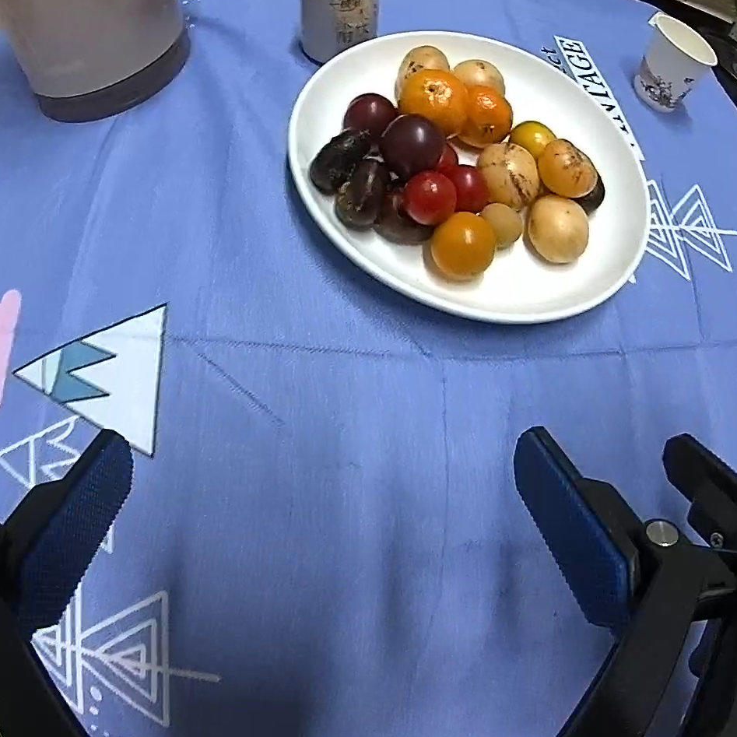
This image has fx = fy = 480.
<question>will need to grip the dark fruit located at 410,145, how wide is it
In mm, please. Number only.</question>
<answer>35</answer>
<question>What's the z-distance of the small red tomato located at 428,194 from the camera, in mm? Number only.</question>
<answer>251</answer>
<question>What distance is the dark fruit located at 410,145 from the camera at, in mm? Number only.</question>
<answer>259</answer>
